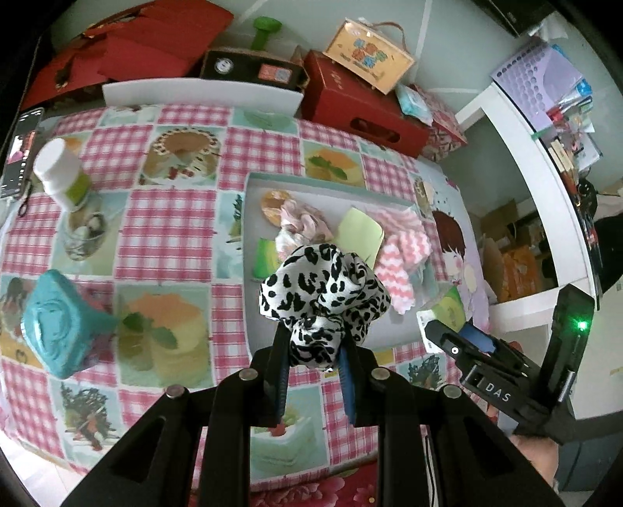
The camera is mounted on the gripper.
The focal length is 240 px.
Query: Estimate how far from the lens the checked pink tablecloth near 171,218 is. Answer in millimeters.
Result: ~252 mm
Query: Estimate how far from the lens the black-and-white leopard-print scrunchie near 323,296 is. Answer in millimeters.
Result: ~98 mm
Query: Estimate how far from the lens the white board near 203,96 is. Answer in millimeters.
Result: ~316 mm
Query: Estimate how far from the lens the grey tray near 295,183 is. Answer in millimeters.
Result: ~312 mm
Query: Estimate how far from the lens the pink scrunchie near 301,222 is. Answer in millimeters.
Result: ~264 mm
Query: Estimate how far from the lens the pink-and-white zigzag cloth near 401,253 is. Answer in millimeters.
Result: ~317 mm
